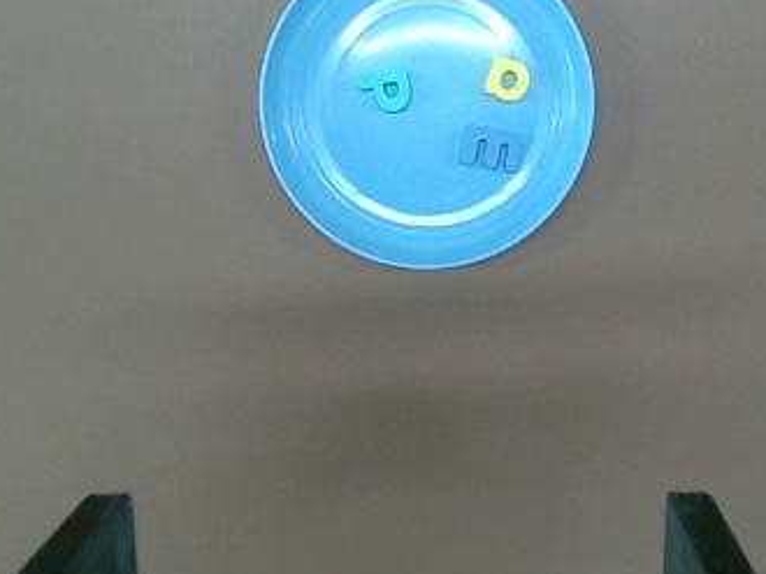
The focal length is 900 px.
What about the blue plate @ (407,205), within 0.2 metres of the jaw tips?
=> No
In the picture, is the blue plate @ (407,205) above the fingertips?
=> Yes
